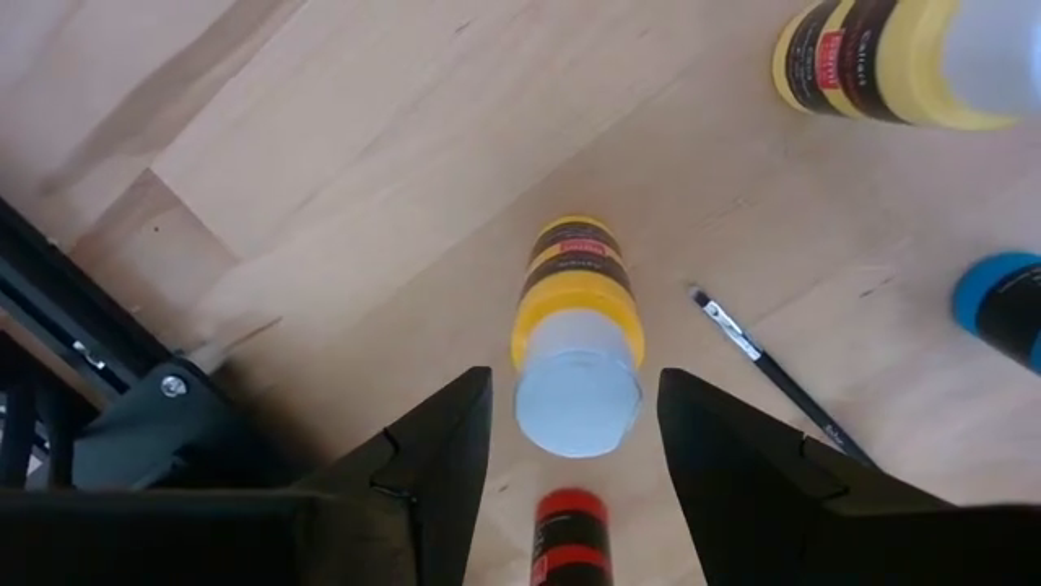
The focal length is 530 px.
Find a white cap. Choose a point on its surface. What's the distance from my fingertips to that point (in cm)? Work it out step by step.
Where the fingertips would meet: pixel (574, 390), depth ≈ 11.0 cm
White cap: pixel (576, 406), depth ≈ 10.8 cm
Forward = object depth − fingertip depth = 10.8 − 11.0 = -0.2 cm
Right of the fingertips ≈ 0.0 cm
Down from the fingertips ≈ 0.3 cm
Distance = √(forward² + right² + down²) = √((-0.2)² + 0.0² + 0.3²) = 0.4 cm
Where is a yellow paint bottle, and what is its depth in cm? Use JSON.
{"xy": [908, 62], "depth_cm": 10.3}
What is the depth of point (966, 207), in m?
0.182
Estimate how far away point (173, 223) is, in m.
0.206
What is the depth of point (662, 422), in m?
0.104
